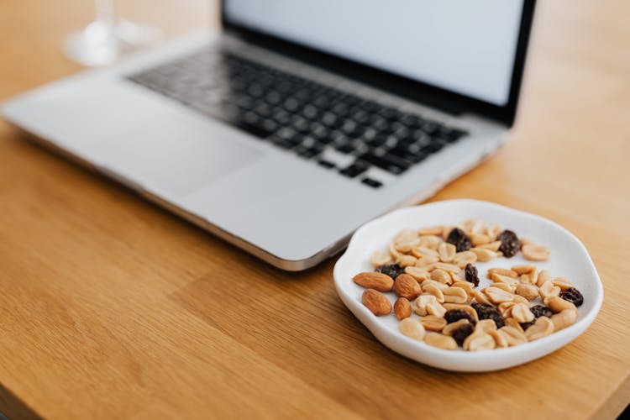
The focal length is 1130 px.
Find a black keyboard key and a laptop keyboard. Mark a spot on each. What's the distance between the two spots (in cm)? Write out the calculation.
Black keyboard key: at (387, 162), depth ~ 76.1 cm
Laptop keyboard: at (302, 113), depth ~ 83.6 cm
Offset in the image plane ~ 7.0 cm
Depth offset = 83.6 - 76.1 = 7.5 cm
Total distance = sqrt(offset in the image plane**2 + depth offset**2) = sqrt(7.0**2 + 7.5**2) = 10.3 cm
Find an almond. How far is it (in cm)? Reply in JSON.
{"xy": [374, 280], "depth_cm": 65.0}
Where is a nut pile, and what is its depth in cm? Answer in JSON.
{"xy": [457, 289], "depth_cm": 64.4}
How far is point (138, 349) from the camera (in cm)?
63.9
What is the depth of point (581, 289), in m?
0.649
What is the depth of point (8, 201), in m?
0.773
